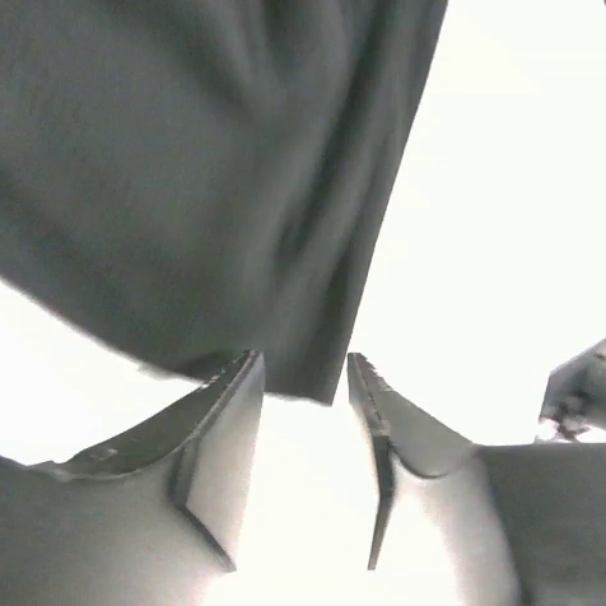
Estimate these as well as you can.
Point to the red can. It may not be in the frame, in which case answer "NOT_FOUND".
NOT_FOUND
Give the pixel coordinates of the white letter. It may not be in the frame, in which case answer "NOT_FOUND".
NOT_FOUND
